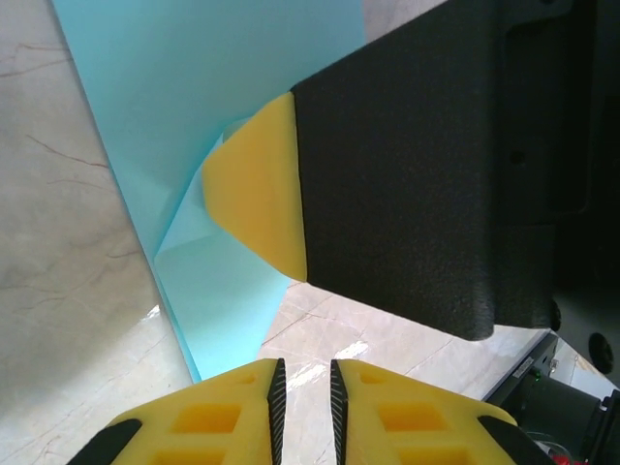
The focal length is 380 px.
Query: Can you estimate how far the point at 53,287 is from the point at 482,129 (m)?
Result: ~0.094m
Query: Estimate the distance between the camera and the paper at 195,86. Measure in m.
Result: ~0.099m
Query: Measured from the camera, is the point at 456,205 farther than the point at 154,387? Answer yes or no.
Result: no
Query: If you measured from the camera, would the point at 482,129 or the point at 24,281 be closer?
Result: the point at 482,129
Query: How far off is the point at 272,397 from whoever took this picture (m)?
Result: ~0.074m
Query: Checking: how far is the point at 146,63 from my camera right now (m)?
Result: ~0.089m
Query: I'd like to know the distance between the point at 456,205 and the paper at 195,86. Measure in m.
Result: ~0.073m
